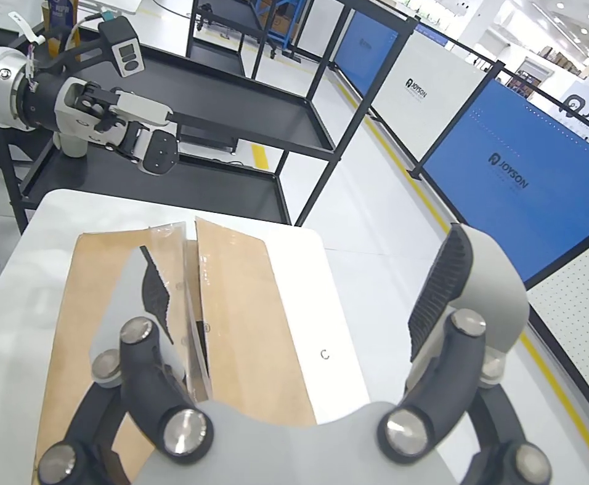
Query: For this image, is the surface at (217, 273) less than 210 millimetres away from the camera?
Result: no
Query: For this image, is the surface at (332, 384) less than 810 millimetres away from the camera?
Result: yes
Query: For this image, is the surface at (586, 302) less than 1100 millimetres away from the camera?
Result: no
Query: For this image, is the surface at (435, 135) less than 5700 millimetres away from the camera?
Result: yes
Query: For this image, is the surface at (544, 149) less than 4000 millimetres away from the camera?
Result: yes
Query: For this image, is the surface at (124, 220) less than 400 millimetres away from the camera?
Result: no
